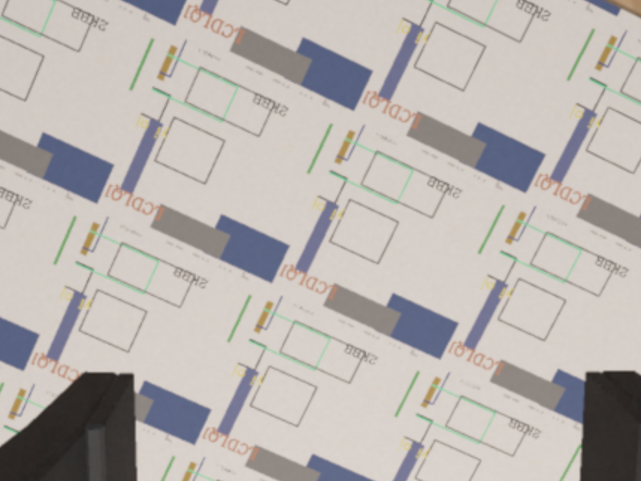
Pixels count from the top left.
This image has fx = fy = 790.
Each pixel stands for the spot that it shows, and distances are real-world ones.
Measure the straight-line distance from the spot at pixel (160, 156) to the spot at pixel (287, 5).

5.1 centimeters

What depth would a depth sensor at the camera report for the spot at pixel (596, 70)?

20.4 centimeters

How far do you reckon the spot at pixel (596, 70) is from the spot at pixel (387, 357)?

9.4 centimeters

